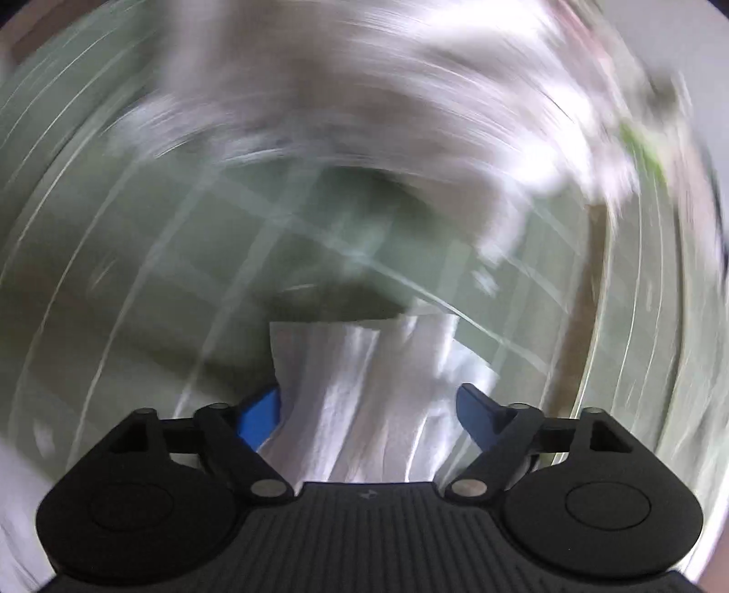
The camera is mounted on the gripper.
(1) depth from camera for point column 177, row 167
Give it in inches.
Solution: 5.6 inches
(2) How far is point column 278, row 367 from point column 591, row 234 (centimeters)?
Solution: 23.8 centimeters
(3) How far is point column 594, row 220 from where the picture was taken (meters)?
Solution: 0.220 meters
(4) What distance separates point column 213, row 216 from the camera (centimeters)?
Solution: 14.4 centimeters
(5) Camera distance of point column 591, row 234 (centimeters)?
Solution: 21.6 centimeters
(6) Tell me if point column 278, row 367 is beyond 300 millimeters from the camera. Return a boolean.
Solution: false
